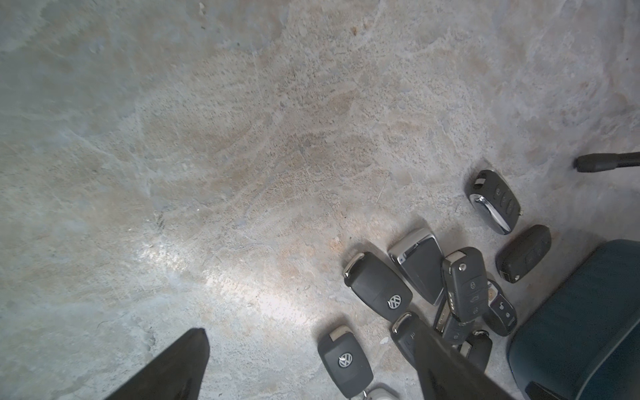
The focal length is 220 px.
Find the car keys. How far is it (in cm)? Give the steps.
Location: (377, 285)
Edge pixels: (363, 301), (392, 270)
Apparent size = √((392 - 363)² + (301 - 270)²) = 42 px
Physical size ≈ 3.2 cm
Depth = focal length · physical size / apparent size = 220 · 3.2 / 42 = 16.8 cm
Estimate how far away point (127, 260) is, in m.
0.134
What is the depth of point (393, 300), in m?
0.183
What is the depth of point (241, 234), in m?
0.151
